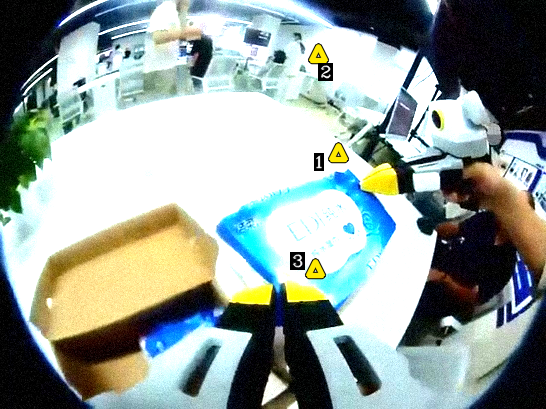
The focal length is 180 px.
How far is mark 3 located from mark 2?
574.4 centimeters

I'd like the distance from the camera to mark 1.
62.9 centimeters

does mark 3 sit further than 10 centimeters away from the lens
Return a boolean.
true

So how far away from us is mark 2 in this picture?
373.3 centimeters

